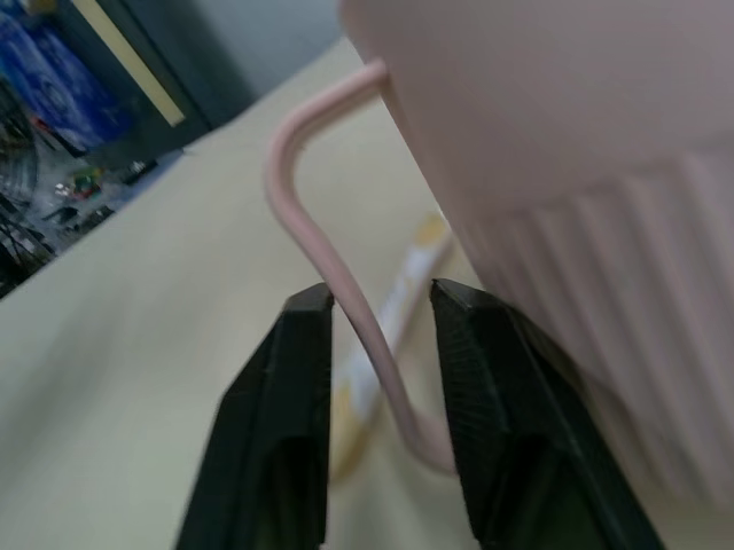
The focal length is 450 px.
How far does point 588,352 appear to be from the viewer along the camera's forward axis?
69 mm

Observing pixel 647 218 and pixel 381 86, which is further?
pixel 381 86

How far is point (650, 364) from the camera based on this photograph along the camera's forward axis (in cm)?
6.5

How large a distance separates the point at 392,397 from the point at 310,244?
0.04 m

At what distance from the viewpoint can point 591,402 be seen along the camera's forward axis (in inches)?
2.84

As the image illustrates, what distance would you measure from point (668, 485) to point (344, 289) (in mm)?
61

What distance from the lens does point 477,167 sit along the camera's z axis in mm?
72

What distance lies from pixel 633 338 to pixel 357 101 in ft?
0.19

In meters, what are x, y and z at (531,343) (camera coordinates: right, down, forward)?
(0.028, 0.011, 0.074)

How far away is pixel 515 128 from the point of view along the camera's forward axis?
0.06 metres

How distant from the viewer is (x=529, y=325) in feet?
0.25

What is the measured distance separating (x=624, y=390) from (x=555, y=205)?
0.098 ft

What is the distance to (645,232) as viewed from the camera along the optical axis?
2.28 inches

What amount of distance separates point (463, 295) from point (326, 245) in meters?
0.03

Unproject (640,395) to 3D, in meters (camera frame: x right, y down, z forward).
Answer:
(0.041, 0.018, 0.066)

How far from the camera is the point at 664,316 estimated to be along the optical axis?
2.40 inches

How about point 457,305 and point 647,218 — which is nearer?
point 647,218

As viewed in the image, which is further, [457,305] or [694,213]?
[457,305]

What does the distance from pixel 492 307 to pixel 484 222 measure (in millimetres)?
15

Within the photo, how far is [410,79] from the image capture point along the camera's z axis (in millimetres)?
75

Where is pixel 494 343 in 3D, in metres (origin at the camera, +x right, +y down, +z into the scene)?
(0.020, 0.010, 0.067)
